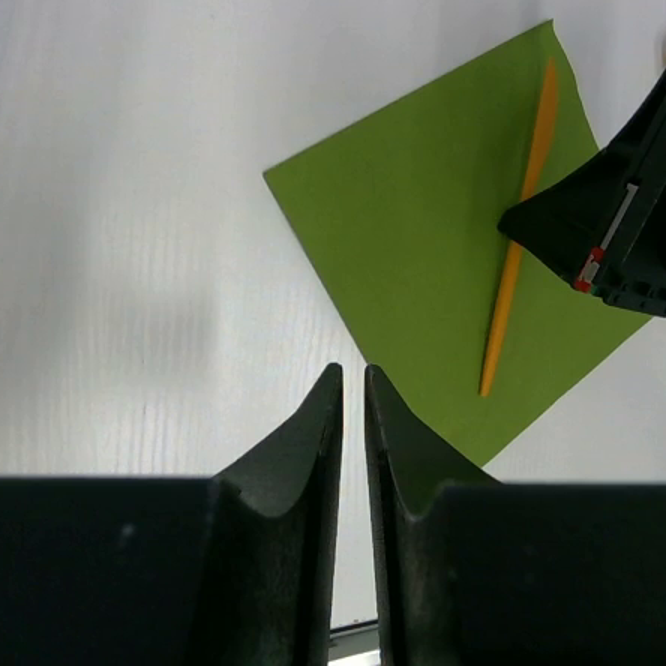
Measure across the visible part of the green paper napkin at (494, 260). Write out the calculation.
True span ≈ 19.8 cm
Endpoints: (405, 96), (565, 390)
Apparent span = √((565 - 405)² + (390 - 96)²) = 335 px
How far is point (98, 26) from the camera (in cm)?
23.8
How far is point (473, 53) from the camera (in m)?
0.32
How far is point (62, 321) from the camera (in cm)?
24.0
